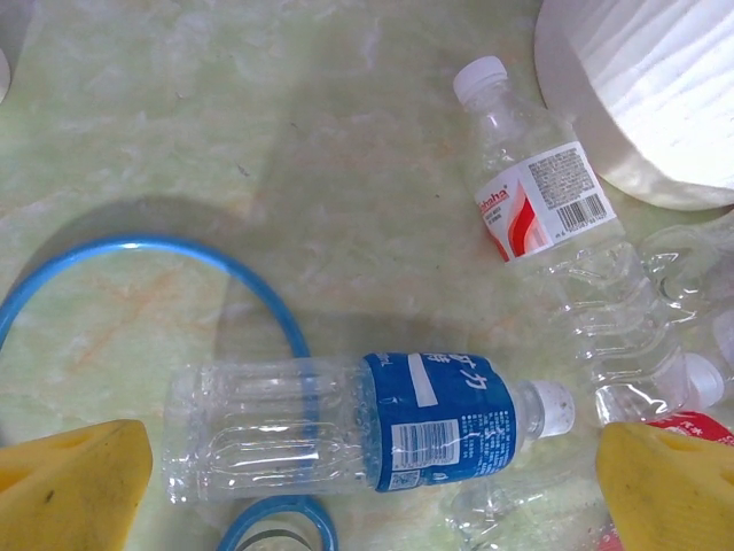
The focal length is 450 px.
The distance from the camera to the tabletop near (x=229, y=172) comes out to twenty-eight centimetres.
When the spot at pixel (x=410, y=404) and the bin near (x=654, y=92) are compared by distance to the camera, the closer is the spot at pixel (x=410, y=404).
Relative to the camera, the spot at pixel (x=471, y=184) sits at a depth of twenty-nine centimetres.
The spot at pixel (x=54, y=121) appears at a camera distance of twenty-six centimetres.
